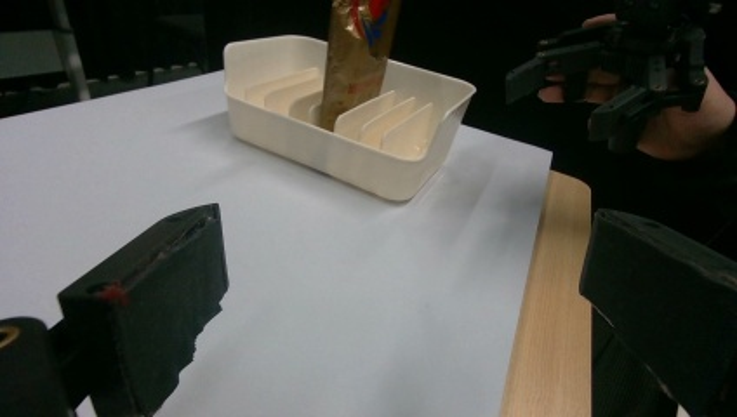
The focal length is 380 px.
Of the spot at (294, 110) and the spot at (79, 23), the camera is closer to the spot at (294, 110).
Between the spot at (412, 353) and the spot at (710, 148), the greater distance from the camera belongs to the spot at (710, 148).
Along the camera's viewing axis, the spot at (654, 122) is 33.1 cm out.
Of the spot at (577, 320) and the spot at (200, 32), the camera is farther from the spot at (200, 32).
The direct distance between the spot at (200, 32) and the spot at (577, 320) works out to 158.7 cm.
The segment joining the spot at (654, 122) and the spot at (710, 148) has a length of 5.1 cm.
